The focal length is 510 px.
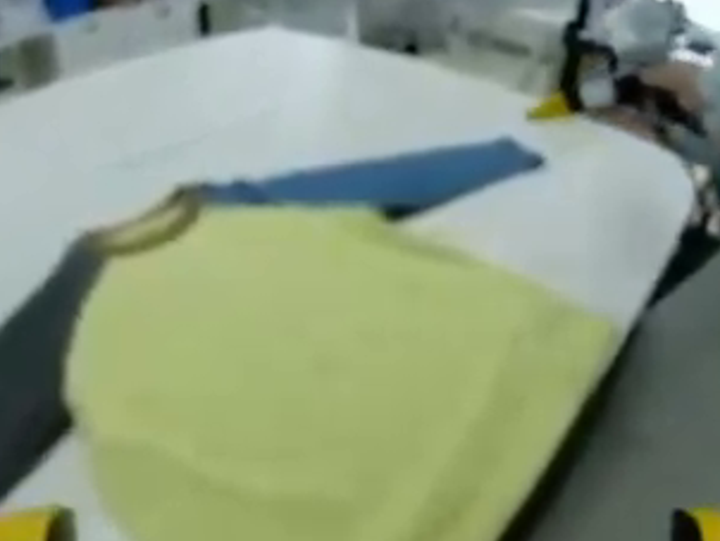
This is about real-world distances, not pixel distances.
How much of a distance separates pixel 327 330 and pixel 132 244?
8.62 inches

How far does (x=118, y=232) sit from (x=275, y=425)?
0.28 m

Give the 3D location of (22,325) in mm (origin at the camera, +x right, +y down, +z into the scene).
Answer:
(-281, 41, 354)

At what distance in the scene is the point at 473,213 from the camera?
53.3 centimetres

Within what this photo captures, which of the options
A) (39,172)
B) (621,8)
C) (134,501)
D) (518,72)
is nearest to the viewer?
(134,501)

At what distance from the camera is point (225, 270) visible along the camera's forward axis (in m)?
0.43

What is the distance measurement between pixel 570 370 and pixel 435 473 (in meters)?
0.14

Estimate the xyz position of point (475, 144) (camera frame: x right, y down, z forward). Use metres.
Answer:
(0.162, -0.179, 0.688)

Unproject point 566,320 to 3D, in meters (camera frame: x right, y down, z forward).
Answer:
(0.171, 0.040, 0.395)

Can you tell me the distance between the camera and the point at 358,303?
1.320ft

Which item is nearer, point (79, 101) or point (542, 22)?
point (79, 101)

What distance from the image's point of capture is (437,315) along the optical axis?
0.40 meters

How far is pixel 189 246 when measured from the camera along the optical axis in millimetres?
454

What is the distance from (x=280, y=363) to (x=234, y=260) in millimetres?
131

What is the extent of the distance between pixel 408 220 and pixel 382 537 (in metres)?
0.33

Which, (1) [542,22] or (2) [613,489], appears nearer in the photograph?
(2) [613,489]

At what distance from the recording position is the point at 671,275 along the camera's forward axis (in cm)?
49.8

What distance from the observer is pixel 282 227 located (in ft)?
1.59

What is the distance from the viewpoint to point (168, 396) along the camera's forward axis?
1.028 feet

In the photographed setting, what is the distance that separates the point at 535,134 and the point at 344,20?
2.17 meters

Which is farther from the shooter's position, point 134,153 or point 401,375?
point 134,153

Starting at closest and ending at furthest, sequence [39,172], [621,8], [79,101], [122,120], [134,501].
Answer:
[134,501] < [621,8] < [39,172] < [122,120] < [79,101]

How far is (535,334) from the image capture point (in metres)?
0.38
